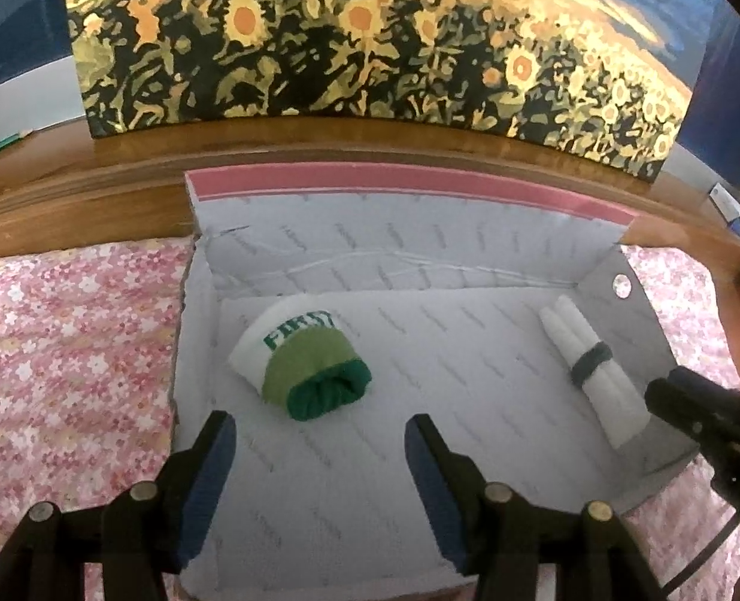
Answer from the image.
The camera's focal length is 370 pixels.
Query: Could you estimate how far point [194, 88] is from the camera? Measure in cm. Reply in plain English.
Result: About 16.6 centimeters from the camera.
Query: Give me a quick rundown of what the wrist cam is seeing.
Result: An open, shallow box sits on a floral cloth, with two rolled-up fabric items inside that look like socks. Dark gripper fingers reach in from the bottom edge, and another dark mechanical part shows at the right. Behind the box there's a ledge with a sunflower picture standing on it.
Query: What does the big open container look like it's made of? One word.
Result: Cardboard
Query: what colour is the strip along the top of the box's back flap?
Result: Pinkish red
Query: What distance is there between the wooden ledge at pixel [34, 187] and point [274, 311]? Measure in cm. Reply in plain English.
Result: About 17.0 centimeters.
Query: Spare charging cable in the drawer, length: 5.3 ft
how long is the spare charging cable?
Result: 5.3 ft
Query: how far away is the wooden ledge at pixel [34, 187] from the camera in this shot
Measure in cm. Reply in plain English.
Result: That's 14.0 centimeters.
